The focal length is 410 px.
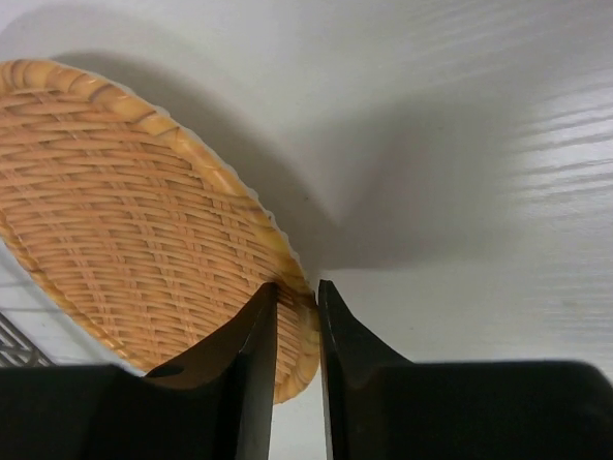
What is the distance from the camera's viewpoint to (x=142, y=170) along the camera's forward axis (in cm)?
14.5

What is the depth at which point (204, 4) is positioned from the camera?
0.12 m

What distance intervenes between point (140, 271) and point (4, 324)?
0.845 ft

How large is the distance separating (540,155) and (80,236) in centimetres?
18.1

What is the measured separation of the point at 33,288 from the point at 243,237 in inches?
9.04

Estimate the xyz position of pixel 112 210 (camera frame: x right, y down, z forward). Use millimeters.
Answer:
(-78, -8, 165)

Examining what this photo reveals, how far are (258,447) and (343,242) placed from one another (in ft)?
0.25

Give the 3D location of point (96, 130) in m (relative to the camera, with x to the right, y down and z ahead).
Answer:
(-0.072, -0.034, 0.141)

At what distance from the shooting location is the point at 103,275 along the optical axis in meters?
0.19

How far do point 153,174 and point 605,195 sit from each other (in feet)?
0.45

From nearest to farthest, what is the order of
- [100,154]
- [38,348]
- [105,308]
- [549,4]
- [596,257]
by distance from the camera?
[549,4] < [596,257] < [100,154] < [105,308] < [38,348]

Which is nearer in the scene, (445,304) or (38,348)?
(445,304)

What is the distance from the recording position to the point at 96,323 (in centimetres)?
22.0

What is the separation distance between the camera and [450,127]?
11.0cm

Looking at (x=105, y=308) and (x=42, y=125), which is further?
(x=105, y=308)

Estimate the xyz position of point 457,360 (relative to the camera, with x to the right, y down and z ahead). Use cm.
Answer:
(6.2, 5.4, 16.6)

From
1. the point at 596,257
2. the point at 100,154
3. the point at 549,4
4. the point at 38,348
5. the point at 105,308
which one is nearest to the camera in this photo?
the point at 549,4

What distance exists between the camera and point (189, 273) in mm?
170

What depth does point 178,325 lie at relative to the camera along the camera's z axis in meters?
0.20

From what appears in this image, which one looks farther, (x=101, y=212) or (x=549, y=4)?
(x=101, y=212)

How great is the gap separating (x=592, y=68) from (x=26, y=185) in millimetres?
202

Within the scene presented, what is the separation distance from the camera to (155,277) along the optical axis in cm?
18.1

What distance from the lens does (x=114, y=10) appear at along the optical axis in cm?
12.8
